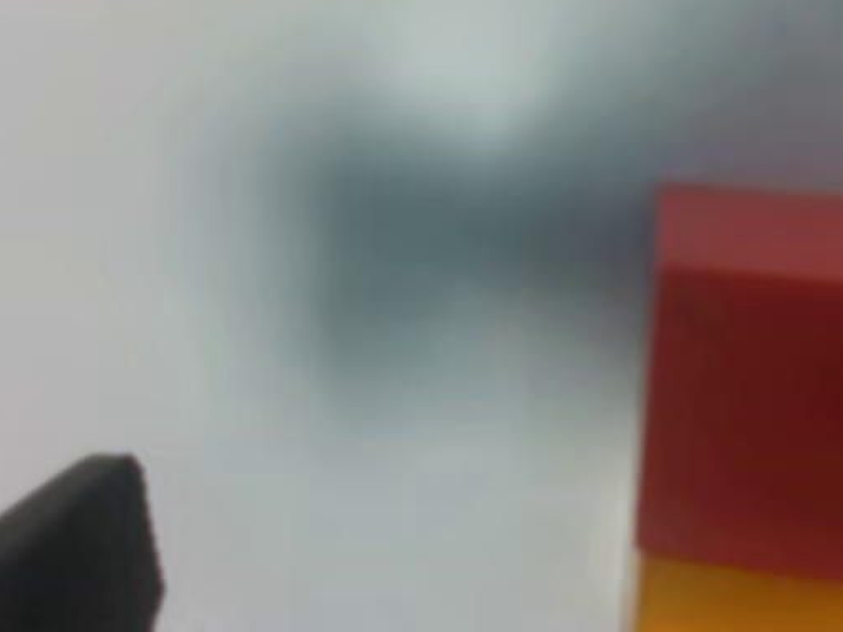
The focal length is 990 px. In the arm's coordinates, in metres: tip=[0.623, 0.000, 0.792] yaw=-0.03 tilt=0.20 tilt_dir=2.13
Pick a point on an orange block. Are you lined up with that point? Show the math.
Orange block: at (787, 603)
Spot straight below the gripper: (577, 360)
Error right in the image ~ 0.029 m
Error up in the image ~ -0.017 m
Image right, in the arm's axes = (cos(yaw), sin(yaw)) = (cos(-0.03), sin(-0.03)) = (1.000, -0.030)
Image up, in the arm's axes = (-sin(yaw), cos(yaw)) = (0.030, 1.000)
Move = error right * image right + error up * image up = 0.029 * (1.000, -0.030) + (-0.017) * (0.030, 1.000) = (0.028, -0.018) m
New position = tip + move = (0.623, 0.000) + (0.028, -0.018) = (0.651, -0.018) m
Length of the move = sqrt(0.028**2 + (-0.018)**2) = 0.033 m
Lined up (within 0.02 m)? 0.033 >= 0.02, so no
